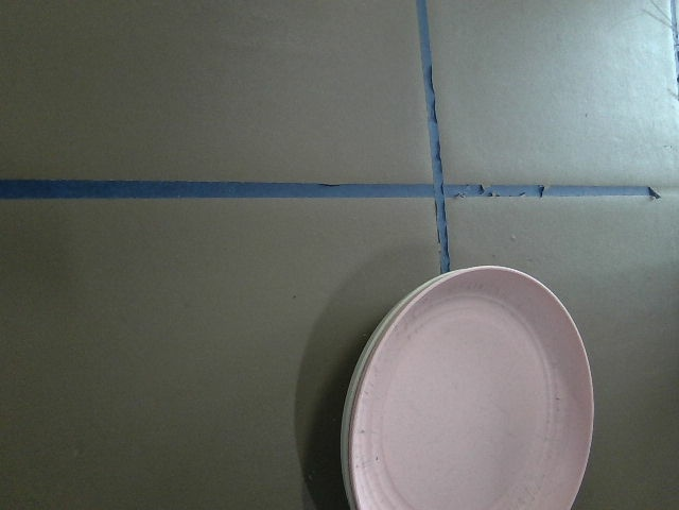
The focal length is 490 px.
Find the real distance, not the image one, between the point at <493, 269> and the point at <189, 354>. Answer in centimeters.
Approximately 21.4 cm

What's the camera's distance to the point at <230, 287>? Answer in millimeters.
Approximately 300 mm

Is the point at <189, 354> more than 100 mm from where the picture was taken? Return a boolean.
True

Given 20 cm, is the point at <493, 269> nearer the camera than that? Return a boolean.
False

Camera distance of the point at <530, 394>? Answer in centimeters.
Approximately 40.1 cm

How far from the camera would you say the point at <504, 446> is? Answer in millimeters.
Approximately 388 mm

